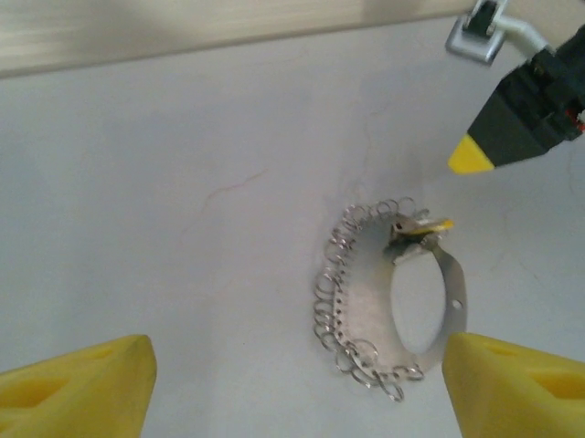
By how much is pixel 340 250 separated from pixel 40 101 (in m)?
0.418

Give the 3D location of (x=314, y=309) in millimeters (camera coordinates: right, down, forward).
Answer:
(19, 78, 306)

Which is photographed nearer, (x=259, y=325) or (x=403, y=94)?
(x=259, y=325)

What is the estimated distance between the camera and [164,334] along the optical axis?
28.2 centimetres

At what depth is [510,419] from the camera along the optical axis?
67mm

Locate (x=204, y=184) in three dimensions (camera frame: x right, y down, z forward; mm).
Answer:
(-95, -36, 384)

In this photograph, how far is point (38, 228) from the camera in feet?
1.091

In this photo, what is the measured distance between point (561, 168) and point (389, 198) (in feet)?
0.814

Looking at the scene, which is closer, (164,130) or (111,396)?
(111,396)

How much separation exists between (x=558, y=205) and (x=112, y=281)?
477 mm

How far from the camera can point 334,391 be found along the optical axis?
26.7cm

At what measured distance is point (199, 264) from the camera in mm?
324

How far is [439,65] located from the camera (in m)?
0.594

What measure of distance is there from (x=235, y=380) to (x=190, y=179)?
214 millimetres

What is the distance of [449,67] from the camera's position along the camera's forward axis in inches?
23.23

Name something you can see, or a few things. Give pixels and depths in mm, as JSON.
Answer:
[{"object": "keys", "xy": [416, 229], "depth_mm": 350}]

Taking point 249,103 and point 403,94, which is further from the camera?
point 403,94

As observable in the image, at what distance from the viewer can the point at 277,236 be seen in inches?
13.77
